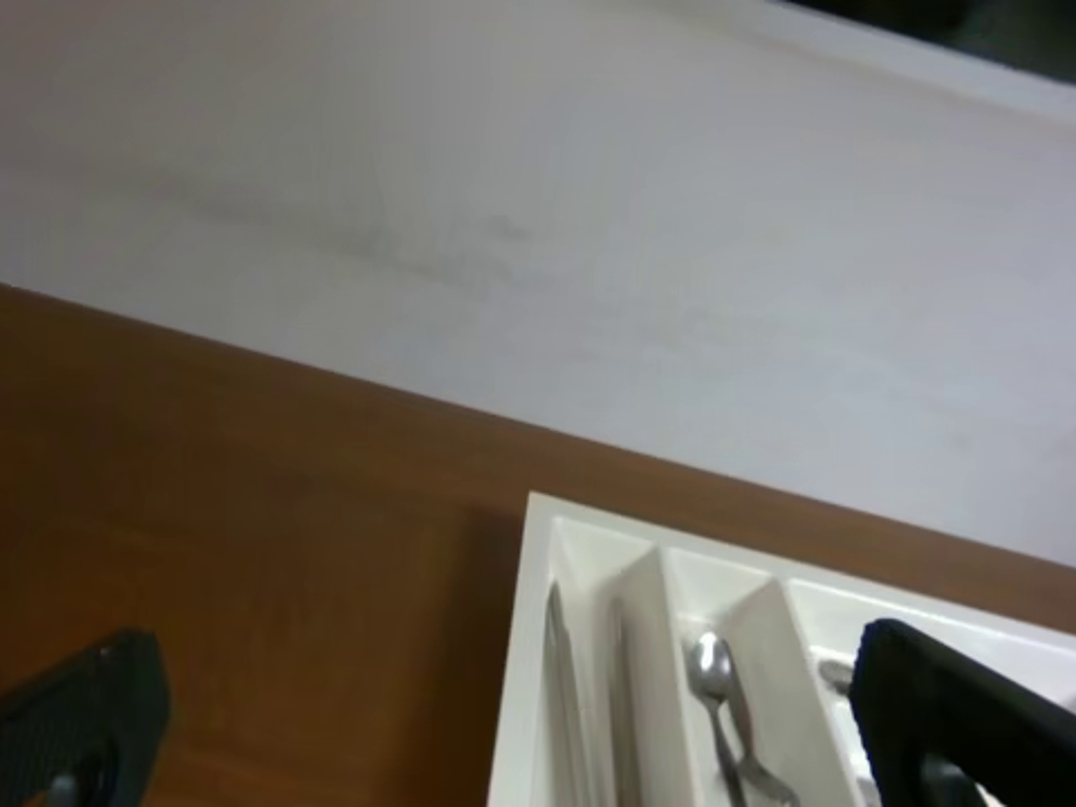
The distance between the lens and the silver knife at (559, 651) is 42.6 cm.
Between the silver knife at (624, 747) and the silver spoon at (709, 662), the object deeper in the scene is the silver spoon.
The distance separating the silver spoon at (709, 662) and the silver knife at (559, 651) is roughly 10.1 cm.
